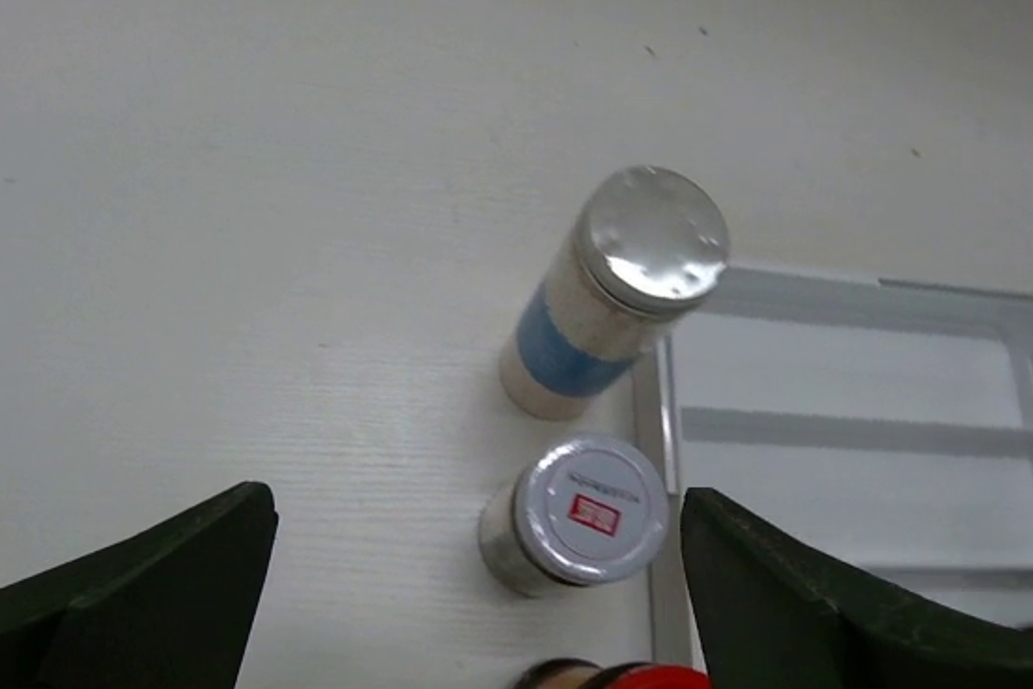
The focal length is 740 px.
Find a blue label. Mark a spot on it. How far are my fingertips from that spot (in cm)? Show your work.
Where the fingertips would meet: pixel (473, 502), depth ≈ 14.9 cm
Blue label: pixel (565, 370), depth ≈ 33.7 cm
Ahead = object depth - fingertip depth = 33.7 - 14.9 = 18.8 cm
Right of the fingertips ≈ 3.5 cm
Down from the fingertips ≈ -3.9 cm
Distance = sqrt(ahead^2 + right^2 + down^2) = sqrt(18.8^2 + 3.5^2 + (-3.9)^2) = 19.5 cm
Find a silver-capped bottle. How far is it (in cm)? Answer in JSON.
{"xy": [645, 253], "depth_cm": 26.7}
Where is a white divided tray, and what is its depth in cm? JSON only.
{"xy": [901, 422], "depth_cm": 42.8}
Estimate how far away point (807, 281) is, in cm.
41.7
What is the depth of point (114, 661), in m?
0.09
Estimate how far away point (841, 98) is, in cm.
51.9
